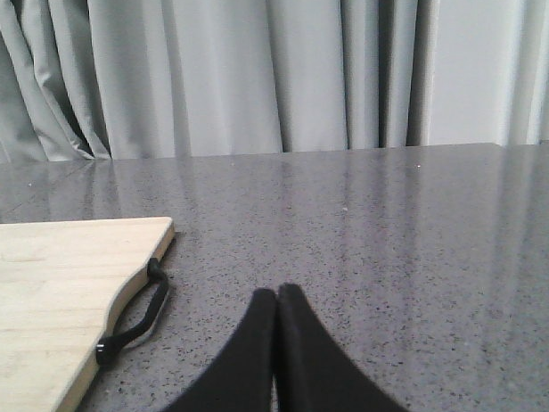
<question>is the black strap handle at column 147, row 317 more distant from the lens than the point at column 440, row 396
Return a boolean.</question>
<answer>true</answer>
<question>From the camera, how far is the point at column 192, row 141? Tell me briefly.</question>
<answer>Roughly 0.764 m from the viewpoint.</answer>
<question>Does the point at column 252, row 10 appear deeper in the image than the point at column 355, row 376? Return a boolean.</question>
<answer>true</answer>
